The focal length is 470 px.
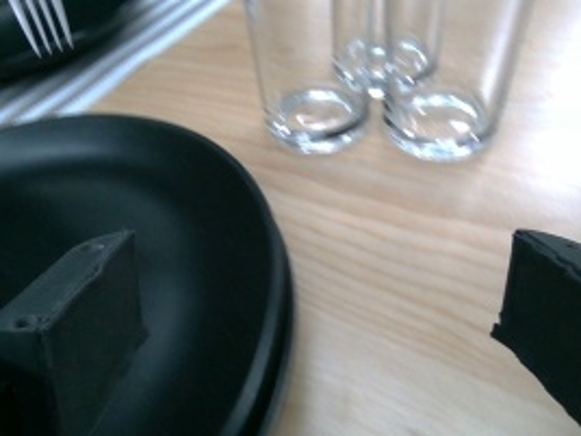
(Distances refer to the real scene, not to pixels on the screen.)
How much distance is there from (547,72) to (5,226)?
0.30 metres

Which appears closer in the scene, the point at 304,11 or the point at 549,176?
the point at 304,11

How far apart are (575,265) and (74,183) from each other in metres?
0.21

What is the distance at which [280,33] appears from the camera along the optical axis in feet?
0.67

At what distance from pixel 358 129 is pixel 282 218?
2.64 inches

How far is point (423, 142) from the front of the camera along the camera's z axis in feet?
0.75

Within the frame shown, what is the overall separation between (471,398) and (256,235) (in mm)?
89

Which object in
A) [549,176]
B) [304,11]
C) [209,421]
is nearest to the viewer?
[209,421]

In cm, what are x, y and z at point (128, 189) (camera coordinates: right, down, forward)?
(-7.4, -1.3, 21.5)

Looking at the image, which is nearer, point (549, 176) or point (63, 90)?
point (549, 176)

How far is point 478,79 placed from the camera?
20.2 centimetres

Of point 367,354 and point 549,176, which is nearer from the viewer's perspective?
point 367,354

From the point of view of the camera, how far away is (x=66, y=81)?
336mm

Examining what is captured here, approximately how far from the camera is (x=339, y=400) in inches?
6.20

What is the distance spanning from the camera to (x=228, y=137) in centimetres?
26.7

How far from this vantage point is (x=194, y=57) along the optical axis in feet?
1.11

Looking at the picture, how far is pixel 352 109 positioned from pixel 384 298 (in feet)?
0.33

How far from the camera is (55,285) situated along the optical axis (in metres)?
0.07

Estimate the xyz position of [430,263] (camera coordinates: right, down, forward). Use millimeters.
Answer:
(57, 19, 192)

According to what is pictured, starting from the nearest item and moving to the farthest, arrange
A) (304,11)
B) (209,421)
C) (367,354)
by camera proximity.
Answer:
(209,421)
(367,354)
(304,11)

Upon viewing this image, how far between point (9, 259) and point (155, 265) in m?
0.07

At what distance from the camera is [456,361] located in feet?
0.53

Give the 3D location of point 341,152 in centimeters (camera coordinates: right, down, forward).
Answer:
(2.6, -3.4, 24.7)
